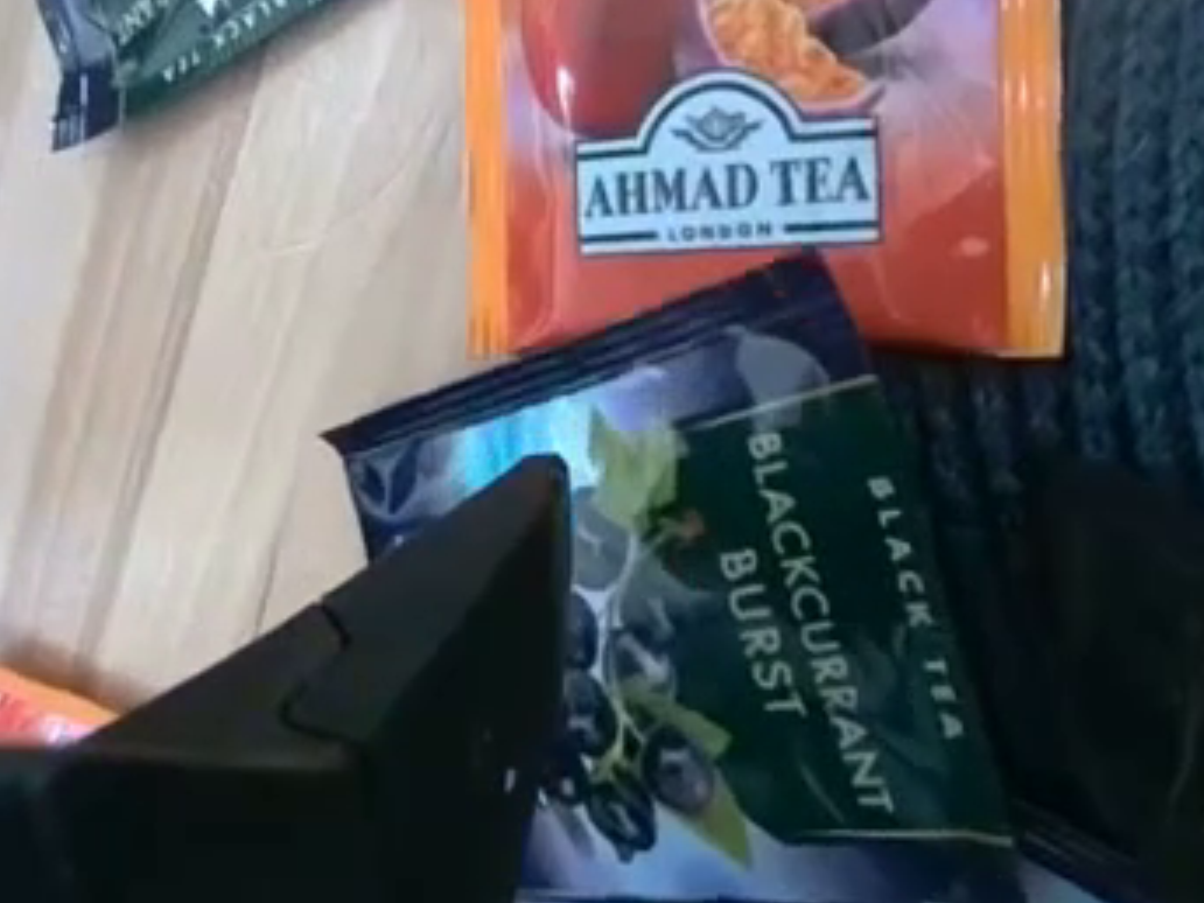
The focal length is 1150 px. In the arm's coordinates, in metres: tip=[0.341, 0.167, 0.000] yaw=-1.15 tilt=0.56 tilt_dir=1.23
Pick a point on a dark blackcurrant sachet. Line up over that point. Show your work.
Dark blackcurrant sachet: at (743, 621)
Where the gripper would land: (804, 524)
Offset right in the picture: about -0.005 m
Offset up in the picture: about -0.010 m
Picture right, in the arm's axes = (cos(yaw), sin(yaw)) = (cos(-1.15), sin(-1.15)) = (0.408, -0.913)
Picture up, in the arm's axes = (-sin(yaw), cos(yaw)) = (0.913, 0.408)
Move = offset right * picture right + offset up * picture up = -0.005 * (0.408, -0.913) + (-0.010) * (0.913, 0.408) = (-0.011, 0.000) m
Target = tip + move = (0.341, 0.167) + (-0.011, 0.000) = (0.330, 0.167) m
Length of the move = sqrt((-0.011)^2 + 0.000^2) = 0.011 m
Lined up before moving (within 0.02 m)? 0.011 < 0.02, so yes
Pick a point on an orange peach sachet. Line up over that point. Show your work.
Orange peach sachet: at (754, 15)
Where the gripper would land: (804, 524)
Offset right in the picture: about -0.005 m
Offset up in the picture: about 0.049 m
Picture right, in the arm's axes = (cos(yaw), sin(yaw)) = (cos(-1.15), sin(-1.15)) = (0.408, -0.913)
Picture up, in the arm's axes = (-sin(yaw), cos(yaw)) = (0.913, 0.408)
Move = offset right * picture right + offset up * picture up = -0.005 * (0.408, -0.913) + 0.049 * (0.913, 0.408) = (0.043, 0.025) m
Target = tip + move = (0.341, 0.167) + (0.043, 0.025) = (0.384, 0.192) m
Length of the move = sqrt(0.043^2 + 0.025^2) = 0.050 m
Lined up before moving (within 0.02 m)? 0.050 >= 0.02, so no
